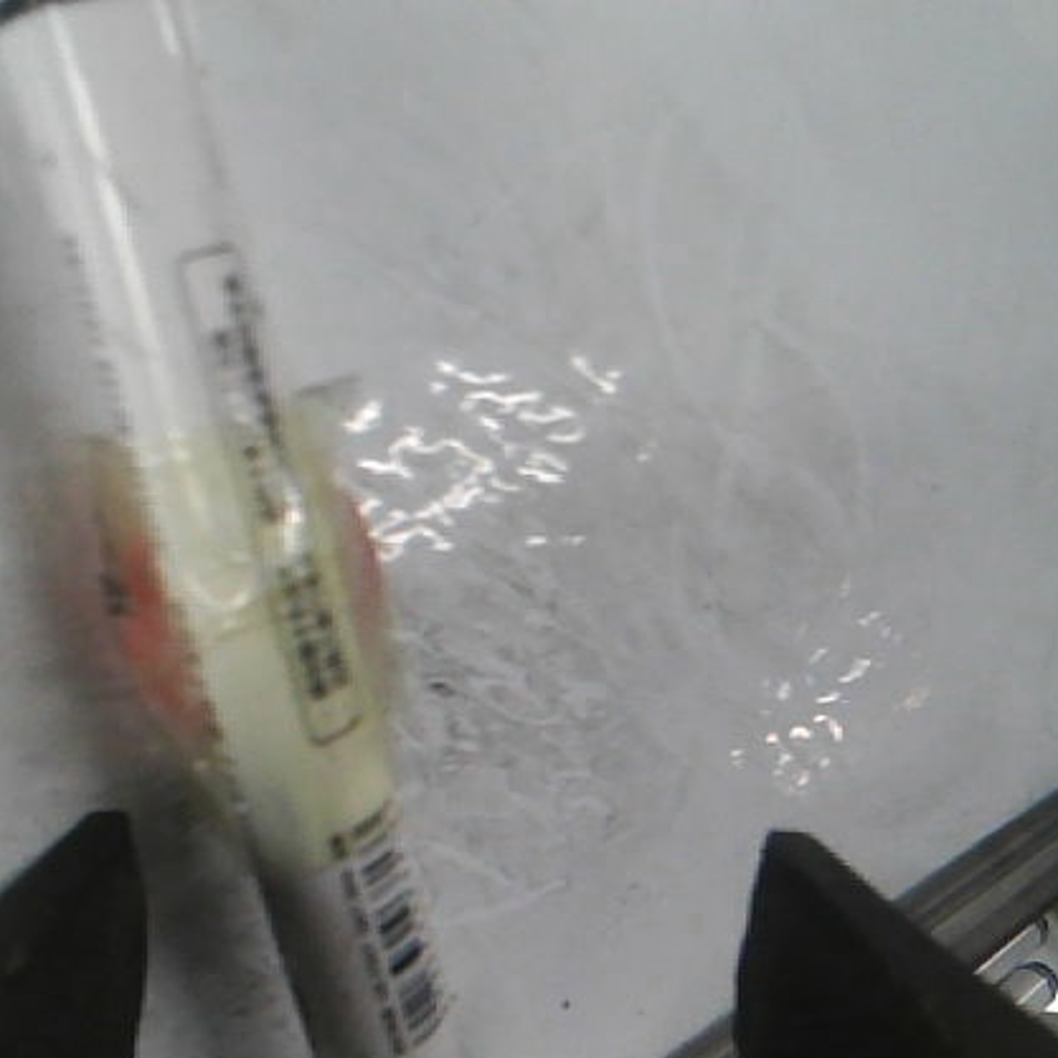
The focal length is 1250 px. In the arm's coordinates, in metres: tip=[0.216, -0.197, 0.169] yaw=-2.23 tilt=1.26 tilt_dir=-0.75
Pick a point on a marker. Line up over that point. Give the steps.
Marker: pixel (249, 645)
Where the gripper would land: (414, 961)
Offset right in the image ≈ -0.024 m
Offset up in the image ≈ 0.007 m
Image right, in the arm's axes = (cos(yaw), sin(yaw)) = (cos(-2.23), sin(-2.23)) = (-0.612, -0.790)
Image up, in the arm's axes = (-sin(yaw), cos(yaw)) = (0.790, -0.612)
Move = offset right · image right + offset up · image up = -0.024 · (-0.612, -0.790) + 0.007 · (0.790, -0.612) = (0.020, 0.015) m
Target = tip + move = (0.216, -0.197) + (0.020, 0.015) = (0.236, -0.182) m
Distance to move = √(0.020² + 0.015²) = 0.025 m
Lined up to begin with (within 0.02 m)? 0.025 ≥ 0.02, so no
